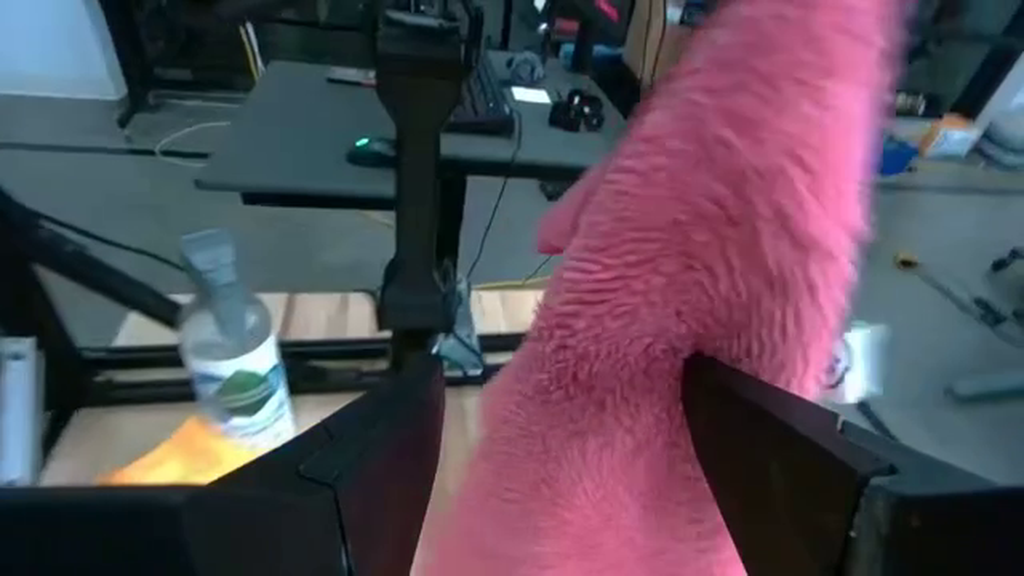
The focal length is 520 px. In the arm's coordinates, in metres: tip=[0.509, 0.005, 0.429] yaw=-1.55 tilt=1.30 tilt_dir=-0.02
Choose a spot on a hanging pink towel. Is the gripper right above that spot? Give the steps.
Hanging pink towel: pixel (672, 274)
Where the gripper would land: (559, 416)
Offset right in the picture ≈ 0.020 m
Offset up in the picture ≈ 0.016 m
Picture right, in the arm's axes = (cos(yaw), sin(yaw)) = (cos(-1.55), sin(-1.55)) = (0.021, -1.000)
Picture up, in the arm's axes = (-sin(yaw), cos(yaw)) = (1.000, 0.021)
Move = offset right × picture right + offset up × picture up = 0.020 × (0.021, -1.000) + 0.016 × (1.000, 0.021) = (0.016, -0.020) m
New position = tip + move = (0.509, 0.005) + (0.016, -0.020) = (0.525, -0.015) m
Distance to move = √(0.016² + (-0.020)²) = 0.026 m
Lined up (within 0.02 m)? 0.026 ≥ 0.02, so no
